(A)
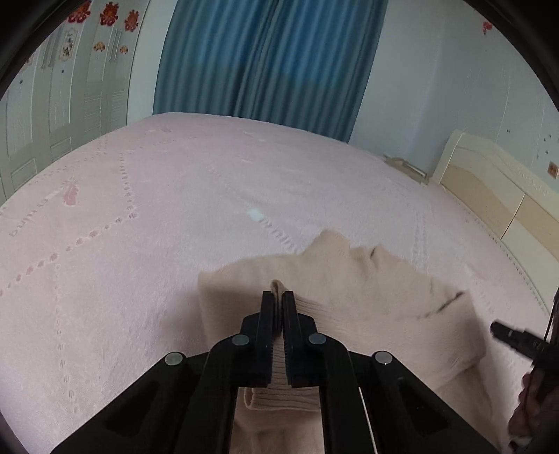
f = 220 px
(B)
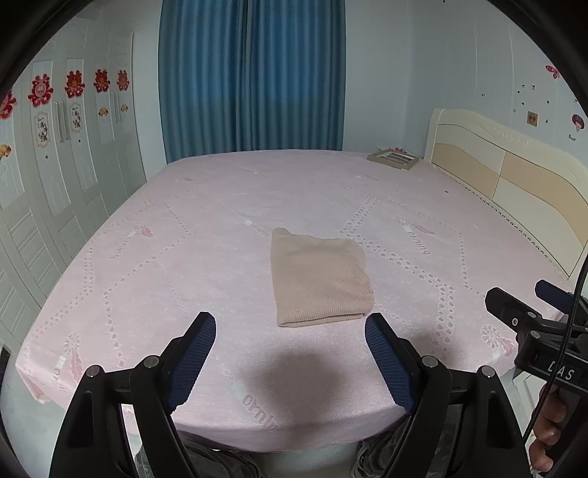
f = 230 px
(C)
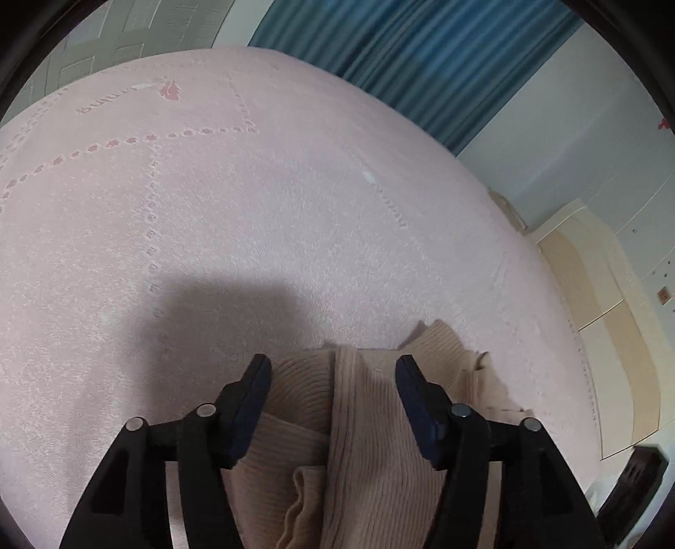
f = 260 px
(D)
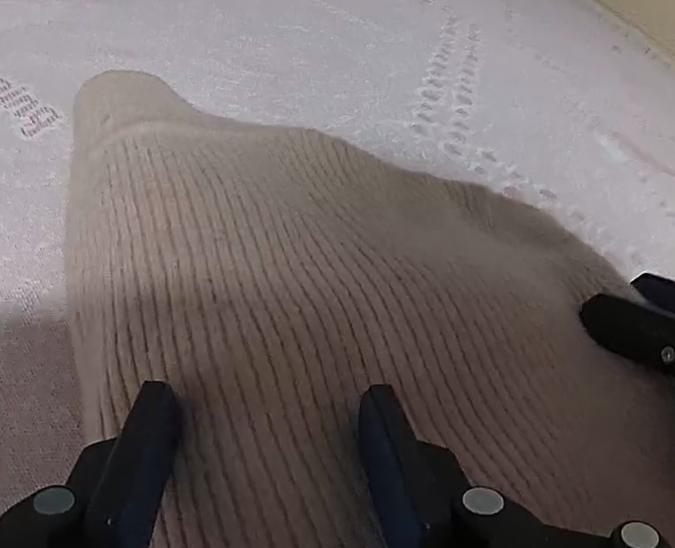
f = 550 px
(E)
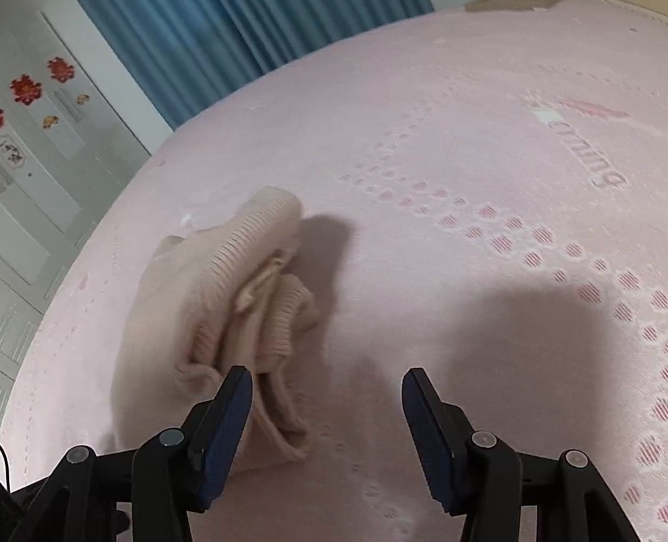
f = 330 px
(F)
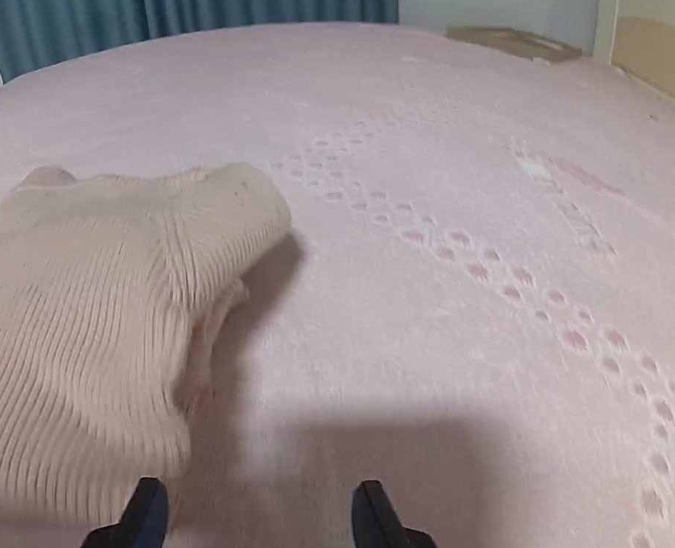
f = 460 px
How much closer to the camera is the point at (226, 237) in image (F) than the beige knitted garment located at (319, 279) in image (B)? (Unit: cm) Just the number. 25.0
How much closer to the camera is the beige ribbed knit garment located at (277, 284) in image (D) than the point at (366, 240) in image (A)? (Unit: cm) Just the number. 21.1
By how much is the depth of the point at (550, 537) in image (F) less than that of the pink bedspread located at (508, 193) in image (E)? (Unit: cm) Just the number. 11.0
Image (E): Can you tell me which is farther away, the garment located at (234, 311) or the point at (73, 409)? point at (73, 409)
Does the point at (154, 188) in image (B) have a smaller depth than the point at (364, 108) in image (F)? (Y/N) N
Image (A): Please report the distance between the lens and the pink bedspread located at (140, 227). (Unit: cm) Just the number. 25.9
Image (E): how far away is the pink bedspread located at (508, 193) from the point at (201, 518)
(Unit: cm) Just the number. 35.6
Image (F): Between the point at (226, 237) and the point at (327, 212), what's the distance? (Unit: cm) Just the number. 14.5
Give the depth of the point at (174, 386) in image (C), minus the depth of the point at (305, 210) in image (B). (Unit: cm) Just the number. -68.5
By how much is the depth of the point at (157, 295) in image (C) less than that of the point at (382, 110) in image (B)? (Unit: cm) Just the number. 176.7
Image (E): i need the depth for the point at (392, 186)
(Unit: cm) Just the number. 33.4
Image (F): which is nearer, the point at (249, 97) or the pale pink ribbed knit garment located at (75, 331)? pale pink ribbed knit garment located at (75, 331)
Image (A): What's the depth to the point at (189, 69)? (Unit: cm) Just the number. 129.9
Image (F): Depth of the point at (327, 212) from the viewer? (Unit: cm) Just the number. 33.9
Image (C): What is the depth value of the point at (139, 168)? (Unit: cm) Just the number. 17.7
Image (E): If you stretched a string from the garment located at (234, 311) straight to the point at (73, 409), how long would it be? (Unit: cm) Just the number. 37.3
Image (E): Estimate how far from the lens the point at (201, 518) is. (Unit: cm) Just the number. 17.2
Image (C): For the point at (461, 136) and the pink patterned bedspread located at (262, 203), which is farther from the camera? point at (461, 136)
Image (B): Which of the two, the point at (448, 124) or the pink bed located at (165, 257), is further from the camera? point at (448, 124)
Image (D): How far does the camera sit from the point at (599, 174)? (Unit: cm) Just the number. 44.7
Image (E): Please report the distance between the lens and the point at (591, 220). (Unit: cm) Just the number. 20.4
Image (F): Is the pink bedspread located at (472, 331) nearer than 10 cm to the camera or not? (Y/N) N
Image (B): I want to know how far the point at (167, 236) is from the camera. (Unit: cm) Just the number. 67.3
